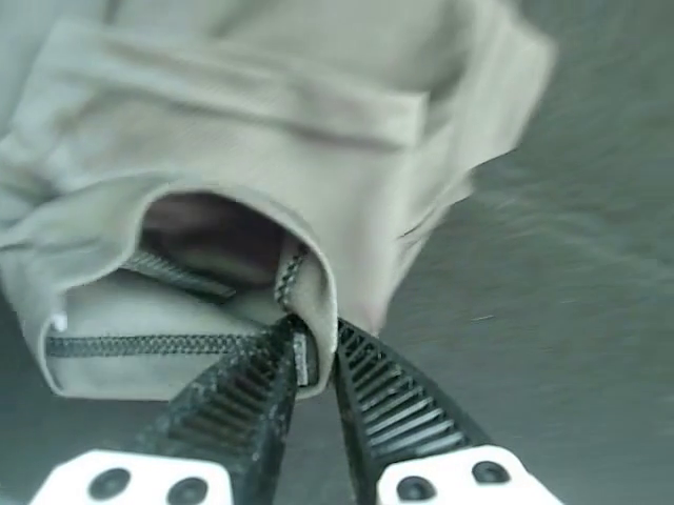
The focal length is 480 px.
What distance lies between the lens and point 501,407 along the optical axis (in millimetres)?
234

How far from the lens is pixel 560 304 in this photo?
0.22 m

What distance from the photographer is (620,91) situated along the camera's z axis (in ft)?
0.65

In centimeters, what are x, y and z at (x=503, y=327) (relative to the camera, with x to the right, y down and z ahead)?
(7.9, 3.8, 22.1)

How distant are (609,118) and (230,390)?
0.624 feet

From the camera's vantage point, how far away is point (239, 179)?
15.3 cm

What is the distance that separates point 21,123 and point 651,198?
0.25 m

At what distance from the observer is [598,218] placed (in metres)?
0.21

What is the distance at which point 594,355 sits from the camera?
0.24 m

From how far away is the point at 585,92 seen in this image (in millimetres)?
195

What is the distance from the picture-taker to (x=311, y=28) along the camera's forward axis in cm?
15.4

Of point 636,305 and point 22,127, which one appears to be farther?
point 636,305

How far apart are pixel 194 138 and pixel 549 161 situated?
0.470 feet

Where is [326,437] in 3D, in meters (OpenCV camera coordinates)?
(-0.002, 0.088, 0.220)

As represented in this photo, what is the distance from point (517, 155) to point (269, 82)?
108 mm

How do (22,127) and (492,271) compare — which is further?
(492,271)

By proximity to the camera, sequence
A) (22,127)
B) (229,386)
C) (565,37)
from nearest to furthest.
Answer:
1. (229,386)
2. (22,127)
3. (565,37)

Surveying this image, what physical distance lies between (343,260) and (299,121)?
0.05 metres

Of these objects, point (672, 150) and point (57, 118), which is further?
point (672, 150)

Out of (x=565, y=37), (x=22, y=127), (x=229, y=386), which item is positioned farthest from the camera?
(x=565, y=37)

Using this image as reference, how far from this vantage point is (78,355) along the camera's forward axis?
141 mm

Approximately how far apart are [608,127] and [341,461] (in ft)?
0.62

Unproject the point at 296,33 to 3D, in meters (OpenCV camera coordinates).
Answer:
(-0.011, -0.068, 0.153)
